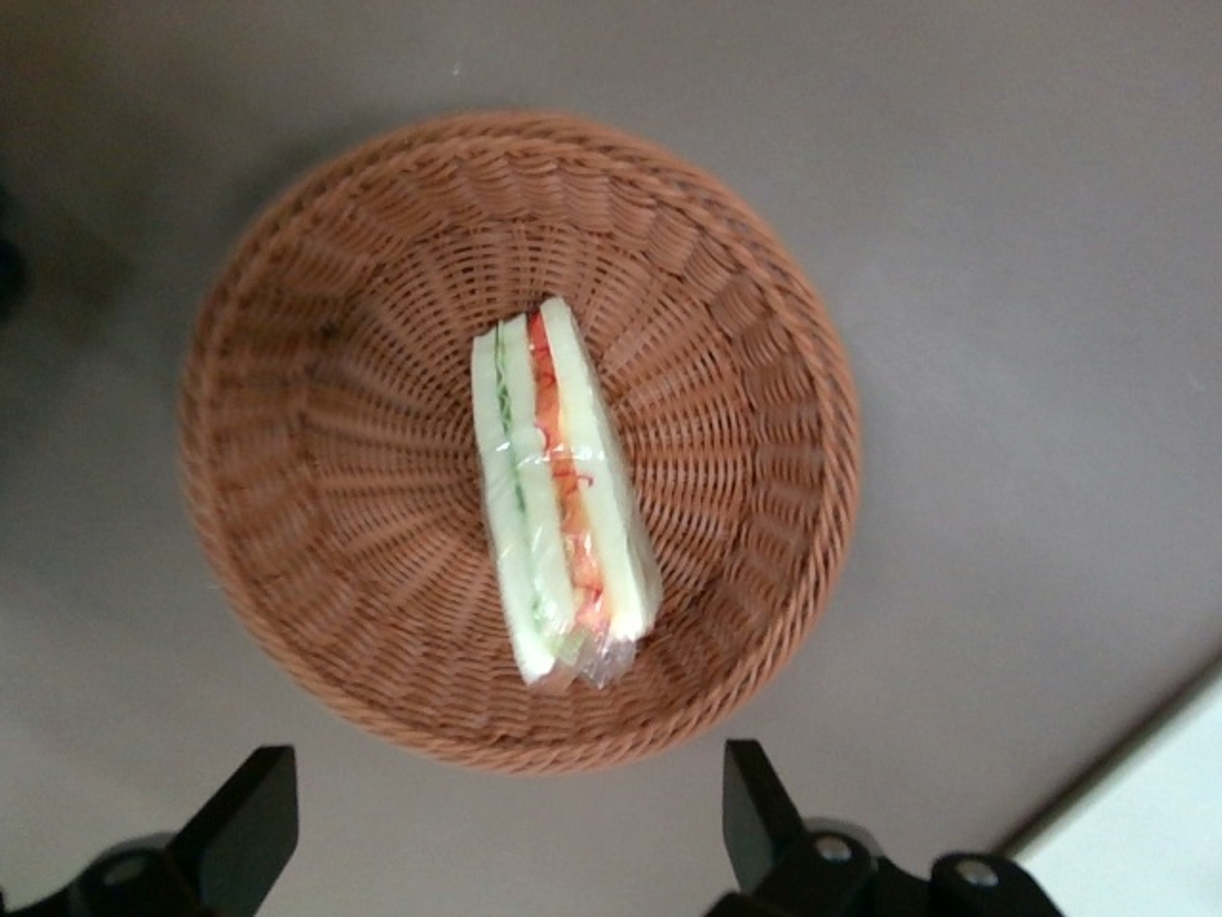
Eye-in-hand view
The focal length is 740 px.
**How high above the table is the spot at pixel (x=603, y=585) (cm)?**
Its height is 10.4 cm.

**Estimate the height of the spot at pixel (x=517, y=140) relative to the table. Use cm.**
It's 6.2 cm up.

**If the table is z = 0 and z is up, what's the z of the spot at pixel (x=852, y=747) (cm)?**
It's 0.0 cm up.

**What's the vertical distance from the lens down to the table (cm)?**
It's 36.2 cm up.

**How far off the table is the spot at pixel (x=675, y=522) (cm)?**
It's 1.6 cm up.

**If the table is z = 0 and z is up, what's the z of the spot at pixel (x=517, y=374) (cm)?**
It's 6.1 cm up.

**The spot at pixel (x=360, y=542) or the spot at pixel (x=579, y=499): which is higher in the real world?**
It's the spot at pixel (x=579, y=499).

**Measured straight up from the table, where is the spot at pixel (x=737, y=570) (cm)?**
It's 2.0 cm up.

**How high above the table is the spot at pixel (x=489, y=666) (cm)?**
Its height is 2.8 cm.

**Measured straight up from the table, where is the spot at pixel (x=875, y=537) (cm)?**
It's 0.0 cm up.

